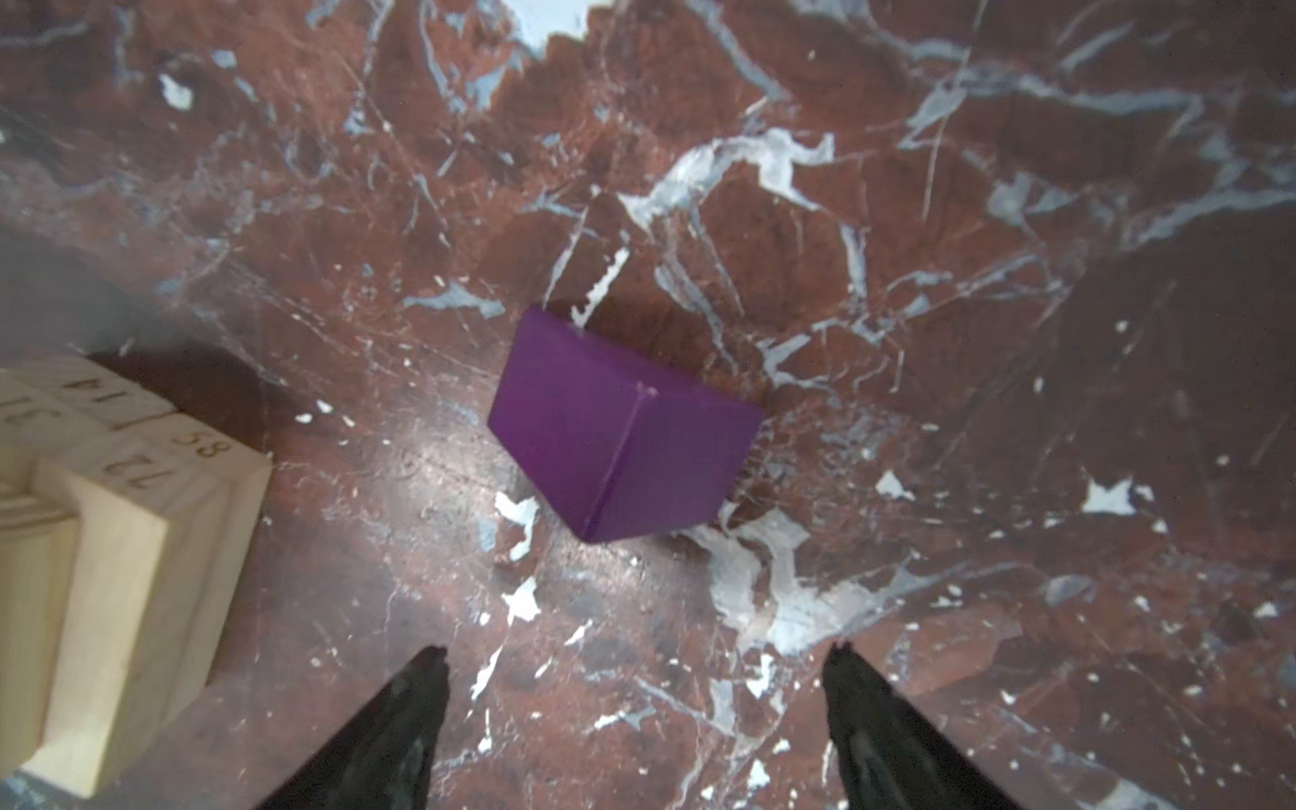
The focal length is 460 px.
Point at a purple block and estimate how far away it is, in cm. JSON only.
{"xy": [628, 443], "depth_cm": 7.5}
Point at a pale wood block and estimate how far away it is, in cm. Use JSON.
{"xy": [150, 507], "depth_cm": 8.5}
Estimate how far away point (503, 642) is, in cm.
12.2
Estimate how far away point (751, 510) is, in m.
0.110
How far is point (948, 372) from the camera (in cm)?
10.0
